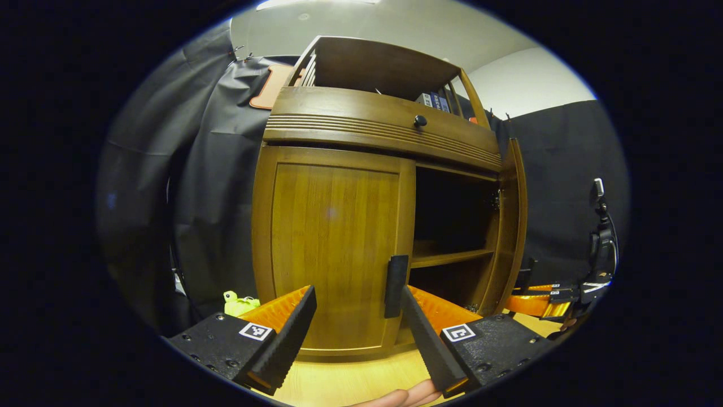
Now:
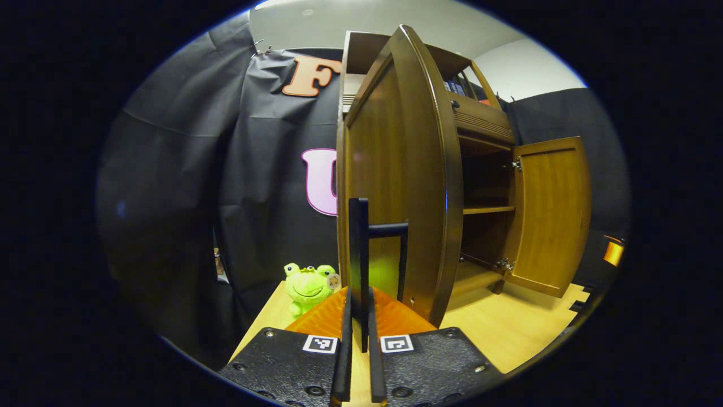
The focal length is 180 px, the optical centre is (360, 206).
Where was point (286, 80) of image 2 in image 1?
[255, 91]
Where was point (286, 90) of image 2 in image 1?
[253, 102]
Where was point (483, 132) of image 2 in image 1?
[458, 159]
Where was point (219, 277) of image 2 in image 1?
[177, 288]
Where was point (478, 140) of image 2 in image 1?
[446, 169]
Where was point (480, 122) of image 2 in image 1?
[457, 146]
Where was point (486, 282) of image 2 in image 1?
hidden
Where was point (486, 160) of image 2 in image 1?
[465, 190]
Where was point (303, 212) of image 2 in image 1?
hidden
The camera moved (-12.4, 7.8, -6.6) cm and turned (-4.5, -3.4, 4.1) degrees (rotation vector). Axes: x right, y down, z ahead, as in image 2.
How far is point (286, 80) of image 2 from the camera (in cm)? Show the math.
Same point in image 1: (255, 91)
Lens distortion: too large to triangulate
Depth by eye ≈ 58.1 cm
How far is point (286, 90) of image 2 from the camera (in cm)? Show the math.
Same point in image 1: (253, 102)
Lens distortion: too large to triangulate
Depth by eye ≈ 59.4 cm
